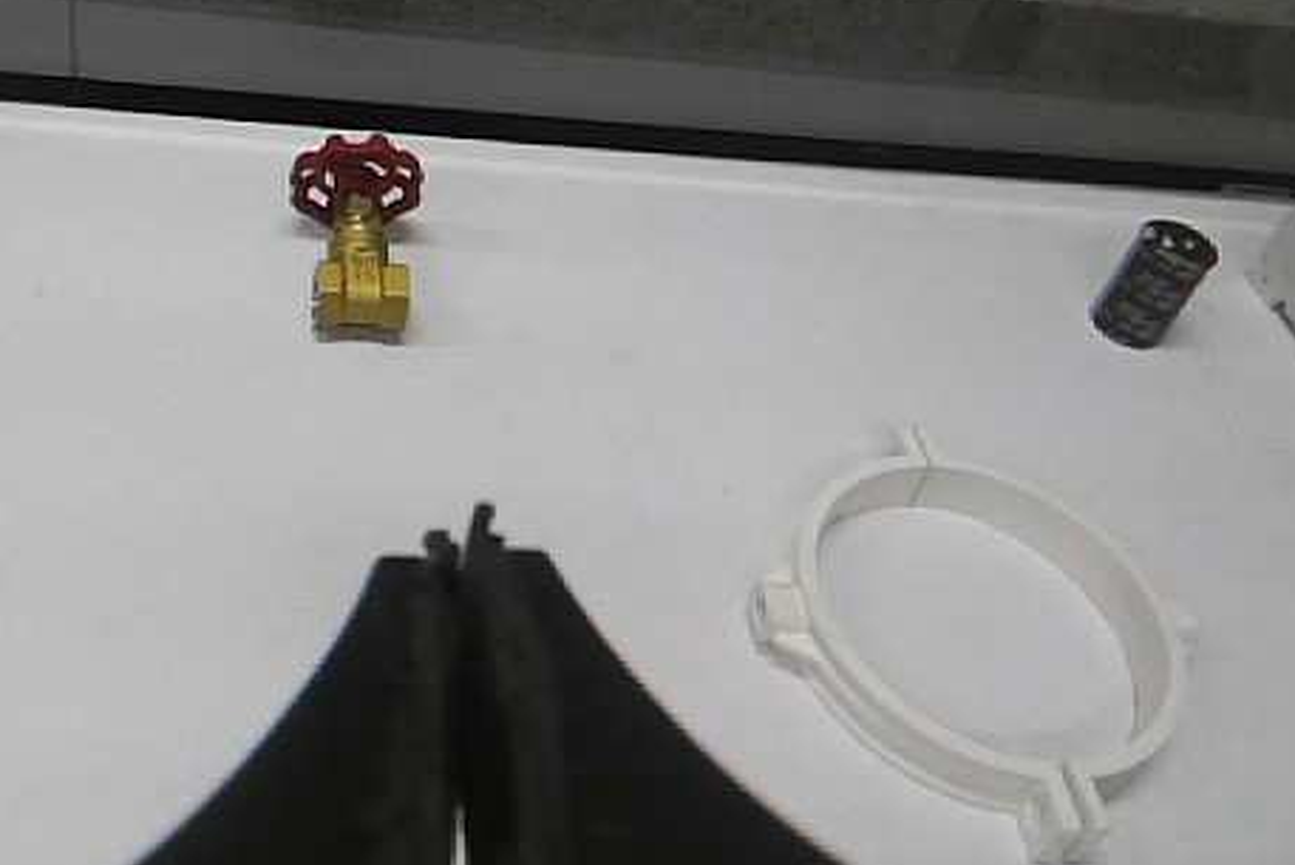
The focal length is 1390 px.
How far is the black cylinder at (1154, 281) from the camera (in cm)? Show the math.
Actual size: about 5.4 cm
Edge pixels: (1116, 342), (1189, 227)
Size in pixels = sqrt((1189 - 1116)^2 + (342 - 227)^2) = 136 px
Distance = focal length * actual size / size in pixels = 1390 * 5.4 / 136 = 55.2 cm
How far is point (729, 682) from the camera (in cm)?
42.8
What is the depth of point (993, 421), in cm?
53.5
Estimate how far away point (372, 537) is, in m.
0.45
